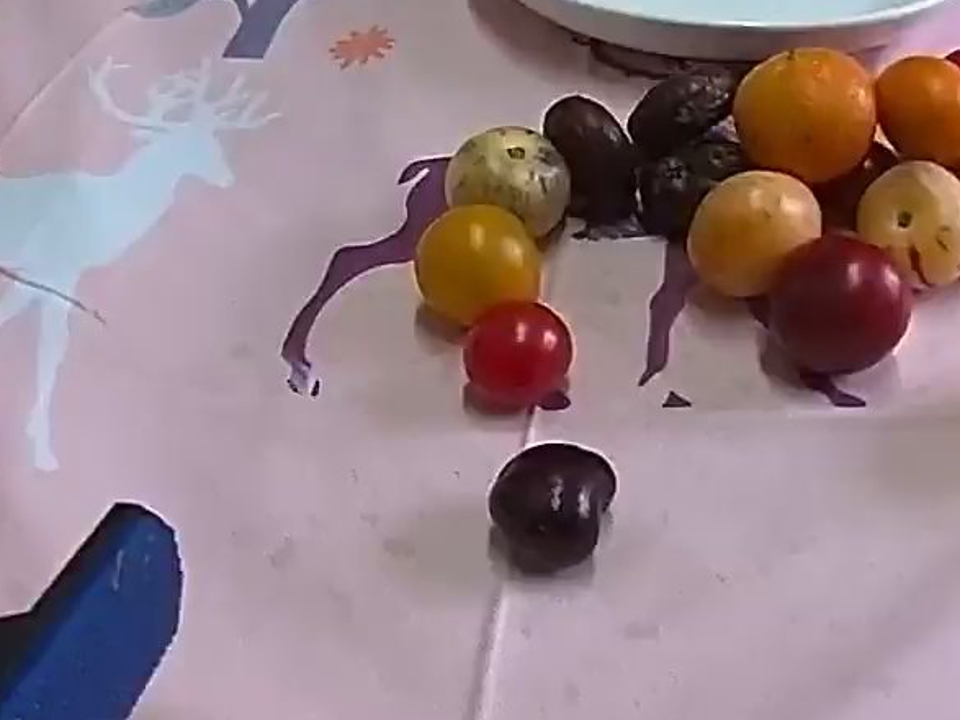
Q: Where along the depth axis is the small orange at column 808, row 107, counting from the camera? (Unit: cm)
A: The small orange at column 808, row 107 sits about 30.7 cm away.
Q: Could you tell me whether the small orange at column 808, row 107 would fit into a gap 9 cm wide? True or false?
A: true
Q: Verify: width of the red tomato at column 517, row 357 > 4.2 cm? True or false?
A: false
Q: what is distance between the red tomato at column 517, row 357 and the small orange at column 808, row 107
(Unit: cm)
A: ~11.9 cm
